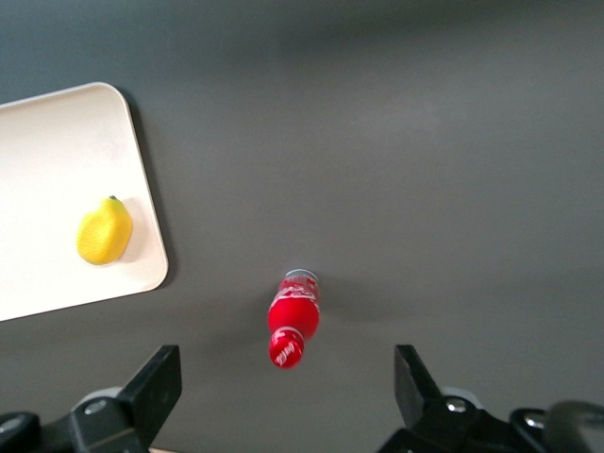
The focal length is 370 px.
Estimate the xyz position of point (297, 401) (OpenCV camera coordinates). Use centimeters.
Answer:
(-1.2, 23.7, 49.1)

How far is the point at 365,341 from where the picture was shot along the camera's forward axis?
478 mm

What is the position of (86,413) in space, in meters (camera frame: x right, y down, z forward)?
(-0.057, 0.049, 0.093)

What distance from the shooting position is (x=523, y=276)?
18.25 inches

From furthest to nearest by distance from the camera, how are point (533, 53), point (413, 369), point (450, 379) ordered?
point (450, 379) → point (533, 53) → point (413, 369)

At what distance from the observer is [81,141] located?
18.01 inches

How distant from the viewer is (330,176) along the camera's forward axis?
1.494 feet

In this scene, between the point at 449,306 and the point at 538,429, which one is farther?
the point at 449,306

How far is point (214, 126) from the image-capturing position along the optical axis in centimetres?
45.2

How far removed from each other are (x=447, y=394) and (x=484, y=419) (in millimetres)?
10

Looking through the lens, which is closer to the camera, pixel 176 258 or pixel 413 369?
pixel 413 369

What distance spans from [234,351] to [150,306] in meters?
0.127

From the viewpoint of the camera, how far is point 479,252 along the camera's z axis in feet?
1.514

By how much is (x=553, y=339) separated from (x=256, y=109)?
0.485 meters

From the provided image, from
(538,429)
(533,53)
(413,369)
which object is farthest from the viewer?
(533,53)

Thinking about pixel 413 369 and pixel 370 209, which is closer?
pixel 413 369

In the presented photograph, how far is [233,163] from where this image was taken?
0.457 metres

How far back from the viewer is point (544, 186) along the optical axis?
45.0 cm

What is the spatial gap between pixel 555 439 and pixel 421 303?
40.3 centimetres

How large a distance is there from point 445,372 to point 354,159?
30.5 cm

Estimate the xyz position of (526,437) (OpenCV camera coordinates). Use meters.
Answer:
(0.052, 0.050, 0.085)

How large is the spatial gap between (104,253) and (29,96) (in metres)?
0.224

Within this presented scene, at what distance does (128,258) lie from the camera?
47.3 centimetres
